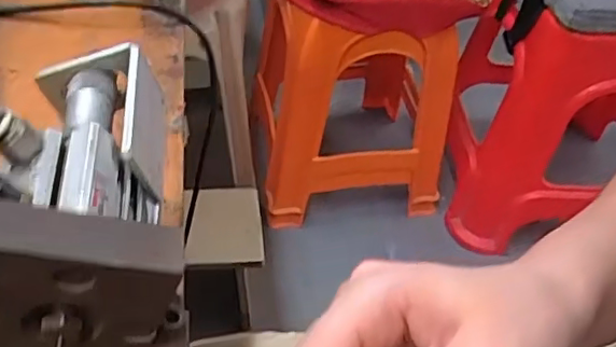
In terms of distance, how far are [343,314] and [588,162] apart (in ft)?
4.762

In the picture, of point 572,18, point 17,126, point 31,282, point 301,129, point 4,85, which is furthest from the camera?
point 301,129

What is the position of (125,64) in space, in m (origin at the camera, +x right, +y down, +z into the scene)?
(-0.091, -0.054, 0.319)

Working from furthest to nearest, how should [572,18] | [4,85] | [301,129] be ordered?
[301,129] > [572,18] > [4,85]

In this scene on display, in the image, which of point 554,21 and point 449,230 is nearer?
point 554,21

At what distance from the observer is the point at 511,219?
1.244m

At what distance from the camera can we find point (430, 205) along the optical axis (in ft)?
4.352

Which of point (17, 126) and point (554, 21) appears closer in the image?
point (17, 126)

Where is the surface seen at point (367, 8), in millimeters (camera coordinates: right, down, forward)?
(90, -249, 984)

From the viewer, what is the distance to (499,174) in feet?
3.945

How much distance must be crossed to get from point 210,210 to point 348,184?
32.5 centimetres

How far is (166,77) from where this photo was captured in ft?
1.421

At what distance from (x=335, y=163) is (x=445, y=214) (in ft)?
0.945

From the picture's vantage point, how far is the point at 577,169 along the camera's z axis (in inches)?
60.81

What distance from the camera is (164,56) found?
1.477 feet

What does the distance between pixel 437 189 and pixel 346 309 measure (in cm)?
110.0

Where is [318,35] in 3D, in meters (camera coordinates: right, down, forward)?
(0.016, -0.216, 1.017)

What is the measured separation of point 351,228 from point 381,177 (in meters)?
0.138

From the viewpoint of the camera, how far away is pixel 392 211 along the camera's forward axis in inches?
53.26

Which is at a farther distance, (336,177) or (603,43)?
(336,177)

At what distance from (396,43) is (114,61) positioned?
78.1 centimetres

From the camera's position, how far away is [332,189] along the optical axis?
1.252 metres

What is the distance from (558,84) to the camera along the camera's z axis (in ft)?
3.476
